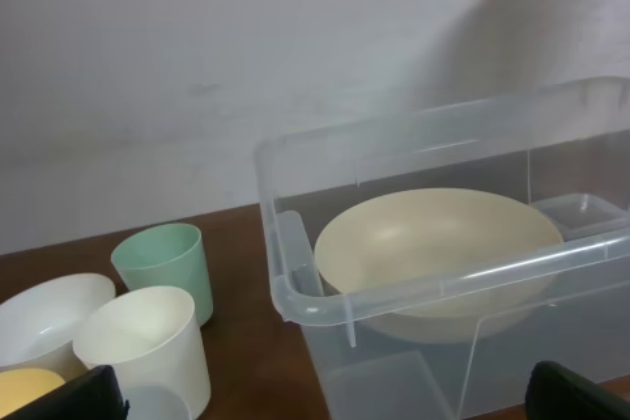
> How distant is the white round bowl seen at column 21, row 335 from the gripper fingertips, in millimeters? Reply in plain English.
Around 424 millimetres to the white round bowl seen at column 21, row 335.
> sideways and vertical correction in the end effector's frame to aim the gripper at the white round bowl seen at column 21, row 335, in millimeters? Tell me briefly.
Move the gripper 292 millimetres left and 187 millimetres down.
